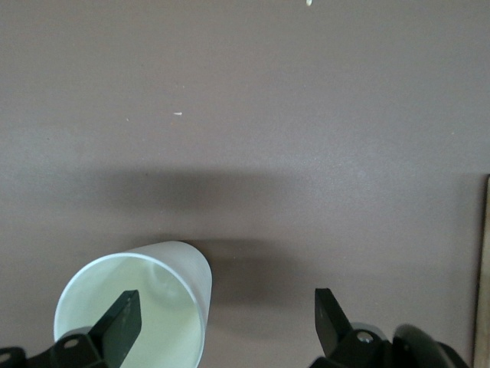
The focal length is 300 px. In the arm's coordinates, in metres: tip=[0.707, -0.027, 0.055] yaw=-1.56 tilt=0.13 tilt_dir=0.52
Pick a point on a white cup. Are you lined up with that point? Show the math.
White cup: at (165, 287)
Where the gripper would land: (236, 265)
Error right in the image ≈ -0.053 m
Error up in the image ≈ -0.016 m
Image right, in the arm's axes = (cos(yaw), sin(yaw)) = (cos(-1.56), sin(-1.56)) = (0.011, -1.000)
Image up, in the arm's axes = (-sin(yaw), cos(yaw)) = (1.000, 0.011)
Move = error right × image right + error up × image up = -0.053 × (0.011, -1.000) + (-0.016) × (1.000, 0.011) = (-0.017, 0.053) m
New position = tip + move = (0.707, -0.027) + (-0.017, 0.053) = (0.690, 0.026) m
Length of the move = √((-0.017)² + 0.053²) = 0.056 m
Lined up (within 0.02 m)? 0.056 ≥ 0.02, so no
